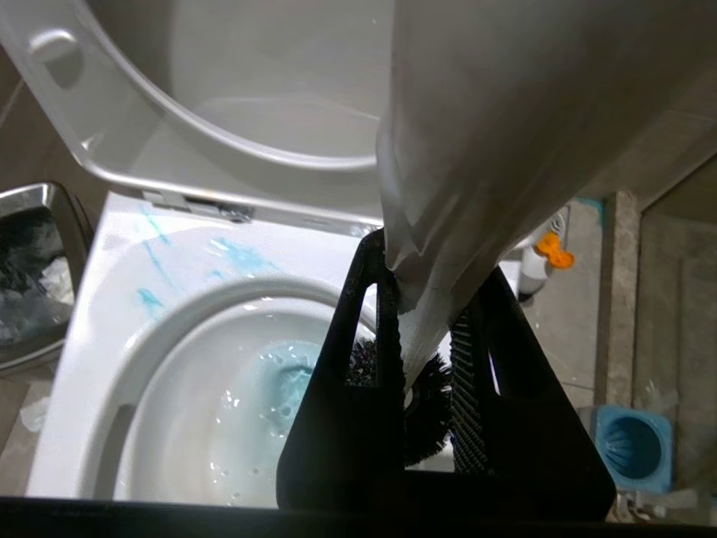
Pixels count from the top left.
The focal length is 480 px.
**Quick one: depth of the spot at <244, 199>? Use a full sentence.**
Seen from the camera, the spot at <244, 199> lies at a depth of 424 millimeters.

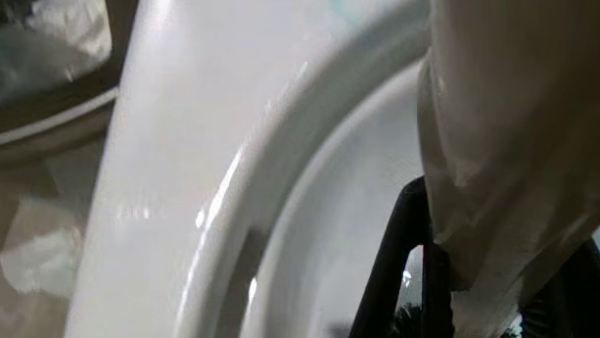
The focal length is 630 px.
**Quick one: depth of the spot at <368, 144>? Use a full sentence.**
Seen from the camera, the spot at <368, 144> lies at a depth of 305 millimeters.

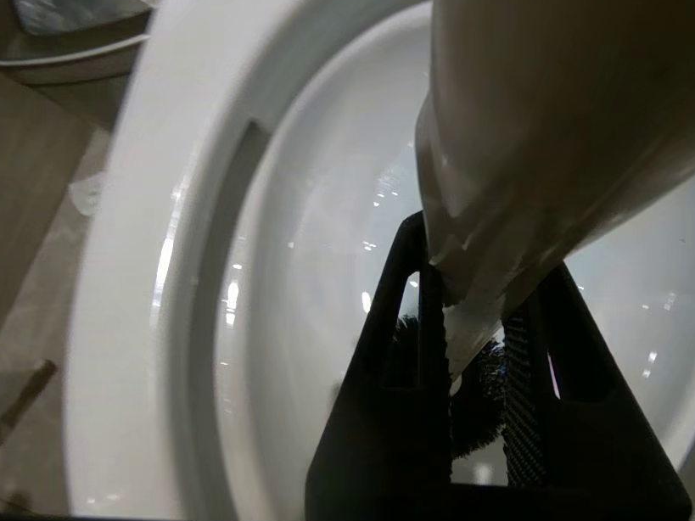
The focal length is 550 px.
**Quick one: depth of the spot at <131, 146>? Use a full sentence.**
Seen from the camera, the spot at <131, 146> lies at a depth of 258 millimeters.

